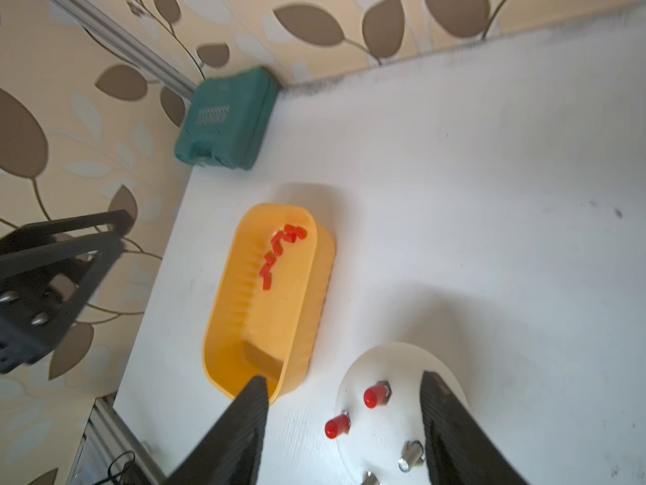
How far must you still advance to be level with the yellow tray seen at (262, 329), in millimeters? Number only.
264
State the lateral offset of the bare screw seen at (412, 448) with respect to the gripper tips. Answer in millimeters. Number only. Use signs: + is right.
+50
How far must you still advance to be level with the bare screw seen at (412, 448), in millimeters? Number only.
45
